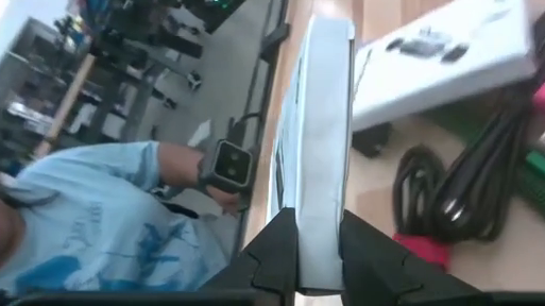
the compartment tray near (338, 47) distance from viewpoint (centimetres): no compartment tray in view
distance camera to the white box near (320, 159) (centimetres): 9.7
